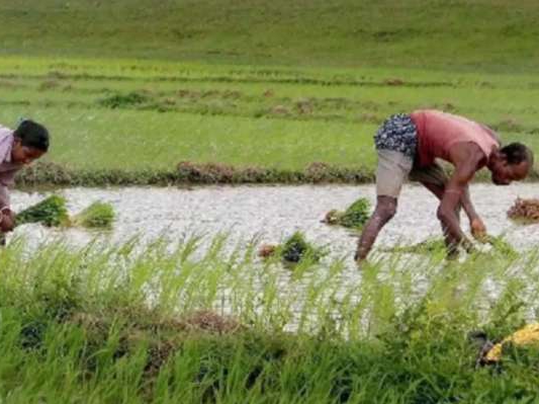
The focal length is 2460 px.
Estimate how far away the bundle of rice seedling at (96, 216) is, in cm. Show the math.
Edges: (74, 217), (115, 219)
Physical size ~ 30.1 cm
Size in the image = sqrt((115 - 74)**2 + (219 - 217)**2) = 41 px
Depth = focal length * physical size / size in the image = 2460 * 30.1 / 41 = 1806.0 cm
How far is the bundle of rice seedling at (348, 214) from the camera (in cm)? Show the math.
Edges: (322, 222), (370, 202)
Physical size ~ 39.7 cm
Size in the image = sqrt((370 - 322)**2 + (222 - 202)**2) = 52 px
Depth = focal length * physical size / size in the image = 2460 * 39.7 / 52 = 1878.1 cm
